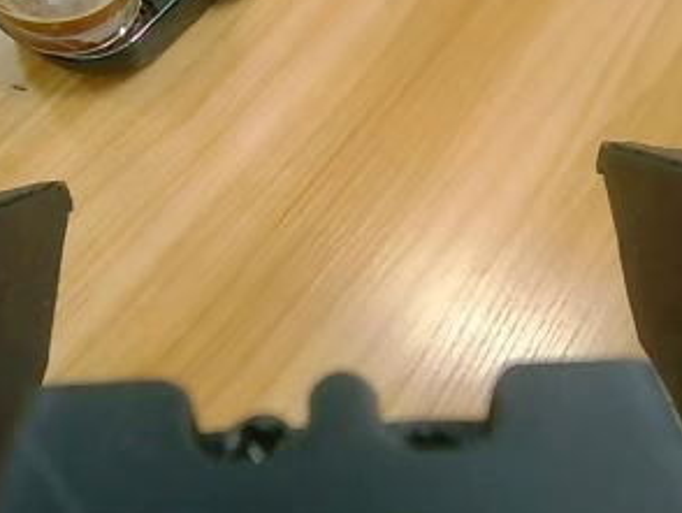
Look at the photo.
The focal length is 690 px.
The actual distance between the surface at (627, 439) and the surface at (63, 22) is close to 11.6 in.
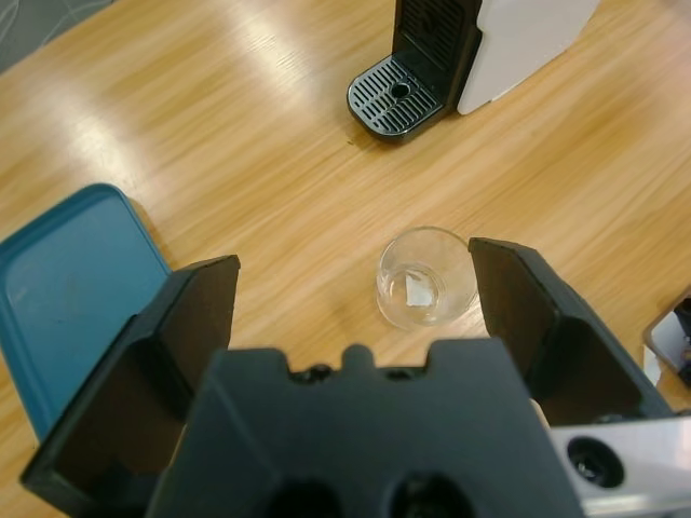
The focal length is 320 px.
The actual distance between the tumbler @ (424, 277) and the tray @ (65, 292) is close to 13.9 in.
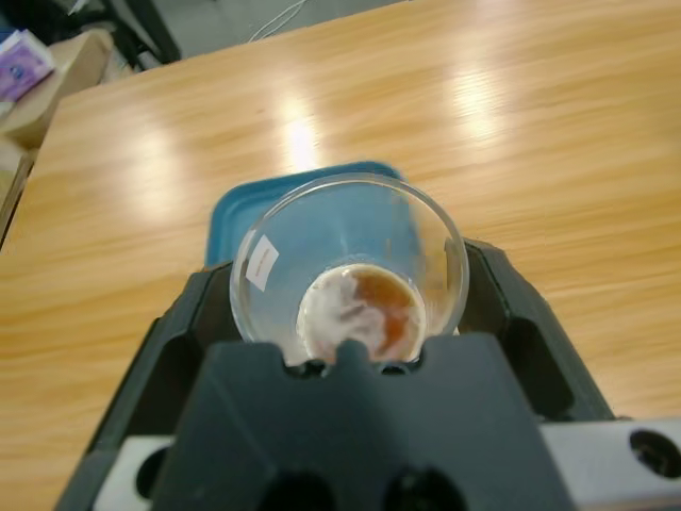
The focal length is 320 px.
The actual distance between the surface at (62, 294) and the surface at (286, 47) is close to 14.2 in.
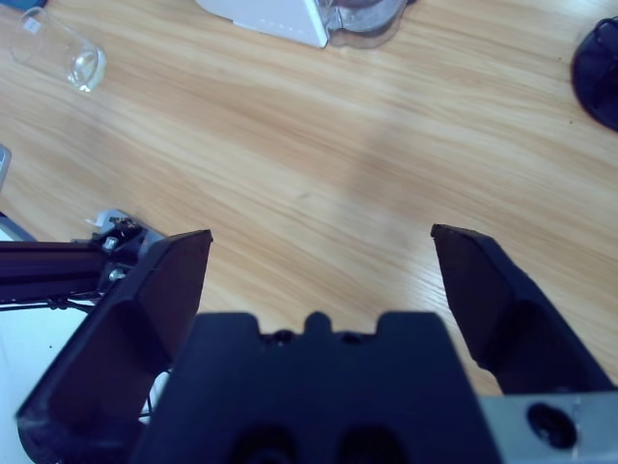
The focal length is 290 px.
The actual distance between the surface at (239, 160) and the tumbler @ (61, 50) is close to 11.4 in.
